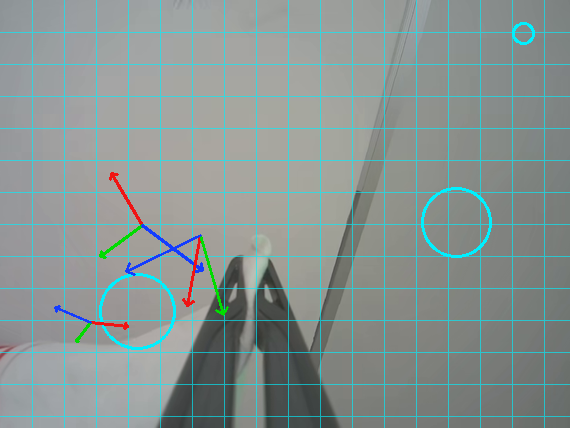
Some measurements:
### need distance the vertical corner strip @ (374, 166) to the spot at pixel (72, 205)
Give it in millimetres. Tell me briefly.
Close to 381 mm.

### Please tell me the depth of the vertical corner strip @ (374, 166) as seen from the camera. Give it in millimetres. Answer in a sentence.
It's about 375 mm away.

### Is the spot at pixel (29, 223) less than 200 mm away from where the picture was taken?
no

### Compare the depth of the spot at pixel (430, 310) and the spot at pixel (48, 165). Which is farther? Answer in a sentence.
I think the spot at pixel (430, 310).

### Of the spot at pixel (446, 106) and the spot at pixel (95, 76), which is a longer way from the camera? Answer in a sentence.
My answer is the spot at pixel (446, 106).

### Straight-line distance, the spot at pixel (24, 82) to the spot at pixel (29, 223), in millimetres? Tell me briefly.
Approximately 173 mm.

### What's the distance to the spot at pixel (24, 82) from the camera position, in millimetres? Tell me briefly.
316 mm or so.

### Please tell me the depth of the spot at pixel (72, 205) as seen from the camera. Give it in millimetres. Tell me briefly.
Roughly 342 mm from the viewpoint.

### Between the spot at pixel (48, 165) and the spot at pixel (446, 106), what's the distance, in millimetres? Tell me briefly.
approx 485 mm

